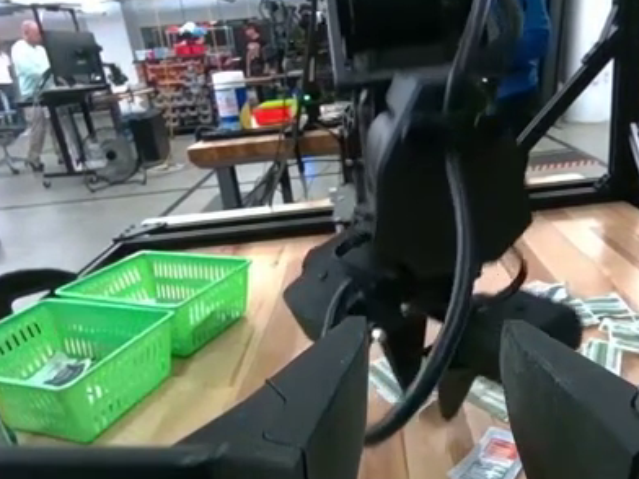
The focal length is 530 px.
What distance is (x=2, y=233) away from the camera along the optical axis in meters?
4.32

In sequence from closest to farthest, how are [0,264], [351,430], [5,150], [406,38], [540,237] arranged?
[351,430]
[406,38]
[540,237]
[0,264]
[5,150]

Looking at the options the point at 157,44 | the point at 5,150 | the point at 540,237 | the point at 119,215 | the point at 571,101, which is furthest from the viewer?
the point at 5,150

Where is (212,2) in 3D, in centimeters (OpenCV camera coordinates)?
(-86.6, -197.5, 463.3)

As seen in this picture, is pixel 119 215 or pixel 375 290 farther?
pixel 119 215

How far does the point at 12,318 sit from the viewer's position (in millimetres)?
494

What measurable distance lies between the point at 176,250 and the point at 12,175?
5751mm

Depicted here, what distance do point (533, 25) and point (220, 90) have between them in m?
1.20

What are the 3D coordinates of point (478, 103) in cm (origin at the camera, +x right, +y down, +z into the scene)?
(5.7, -4.9, 18.6)

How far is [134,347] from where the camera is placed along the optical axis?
42.4cm

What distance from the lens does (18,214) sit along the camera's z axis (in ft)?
15.69

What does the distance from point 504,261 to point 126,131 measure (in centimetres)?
492.7

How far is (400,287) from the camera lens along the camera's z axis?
0.26 meters

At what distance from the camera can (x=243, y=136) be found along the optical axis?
6.603 ft

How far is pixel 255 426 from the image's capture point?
0.210 feet

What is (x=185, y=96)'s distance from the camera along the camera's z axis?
16.173 feet

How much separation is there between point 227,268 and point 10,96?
18.138ft

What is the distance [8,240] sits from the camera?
4.12m

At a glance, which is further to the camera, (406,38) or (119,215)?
(119,215)

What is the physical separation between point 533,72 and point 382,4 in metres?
1.92

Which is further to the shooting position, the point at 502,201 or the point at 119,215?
the point at 119,215

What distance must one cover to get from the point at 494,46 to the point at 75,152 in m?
5.82

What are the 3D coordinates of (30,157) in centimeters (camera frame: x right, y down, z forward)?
(-268.5, -76.7, 541.4)
